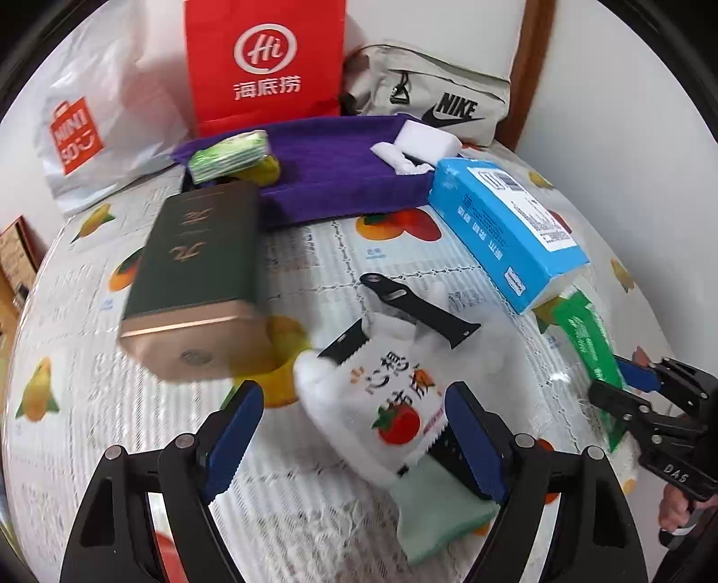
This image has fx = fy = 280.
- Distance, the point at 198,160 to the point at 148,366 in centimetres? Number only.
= 18.5
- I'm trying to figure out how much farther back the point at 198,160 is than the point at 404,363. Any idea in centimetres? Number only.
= 4.6
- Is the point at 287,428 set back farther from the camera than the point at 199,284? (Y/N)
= Y
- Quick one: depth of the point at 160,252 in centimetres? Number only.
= 12.6
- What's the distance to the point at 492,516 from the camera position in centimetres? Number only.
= 11.1
